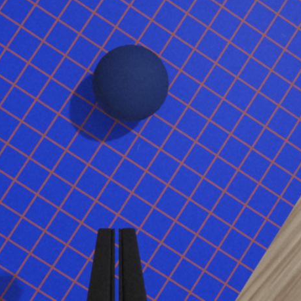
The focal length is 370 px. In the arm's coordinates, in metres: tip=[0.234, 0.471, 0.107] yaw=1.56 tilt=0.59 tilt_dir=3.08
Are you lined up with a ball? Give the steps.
Ball: pixel (130, 83)
Where the gripper would land: (110, 199)
Error right in the picture ≈ 0.008 m
Error up in the picture ≈ 0.060 m
Picture right, in the arm's axes = (cos(yaw), sin(yaw)) = (cos(1.56), sin(1.56)) = (0.011, 1.000)
Picture up, in the arm's axes = (-sin(yaw), cos(yaw)) = (-1.000, 0.011)
Move = error right * picture right + error up * picture up = 0.008 * (0.011, 1.000) + 0.060 * (-1.000, 0.011) = (-0.060, 0.009) m
Target = tip + move = (0.234, 0.471) + (-0.060, 0.009) = (0.174, 0.480) m
Length of the move = sqrt((-0.060)^2 + 0.009^2) = 0.061 m
Lined up (within 0.02 m)? 0.061 >= 0.02, so no
